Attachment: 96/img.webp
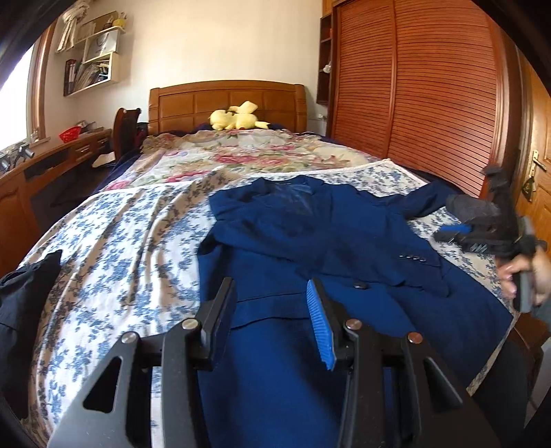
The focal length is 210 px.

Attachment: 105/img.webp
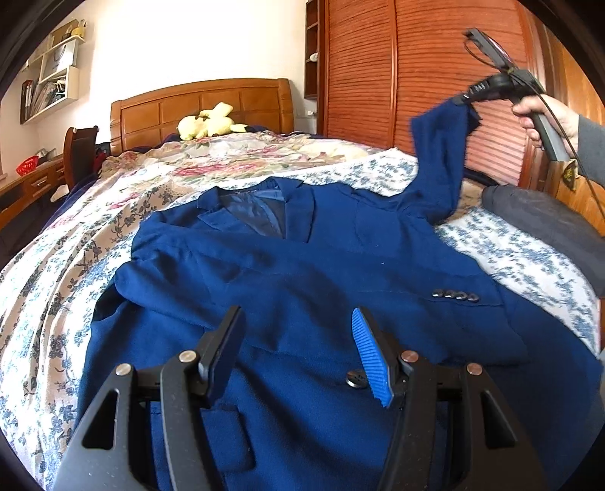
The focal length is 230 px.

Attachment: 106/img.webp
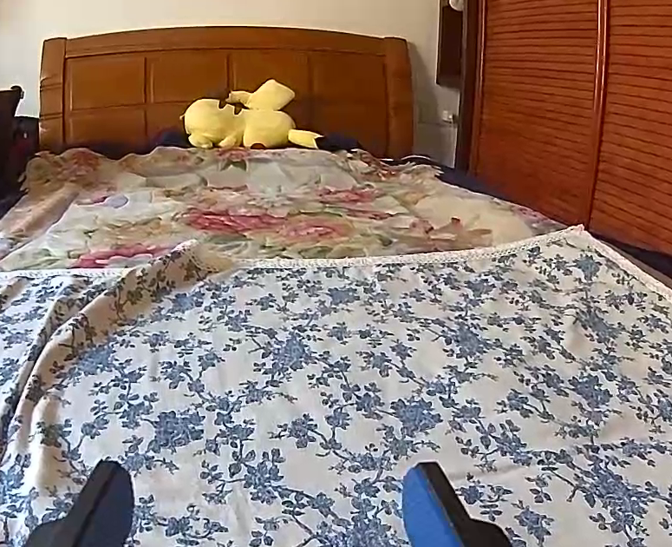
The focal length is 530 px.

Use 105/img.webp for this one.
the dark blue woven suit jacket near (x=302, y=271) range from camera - 25.2 cm
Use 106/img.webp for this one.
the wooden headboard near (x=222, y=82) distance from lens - 190.8 cm
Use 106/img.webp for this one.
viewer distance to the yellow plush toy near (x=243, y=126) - 178.7 cm
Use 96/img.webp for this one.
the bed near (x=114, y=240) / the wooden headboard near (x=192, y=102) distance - 162.4 cm
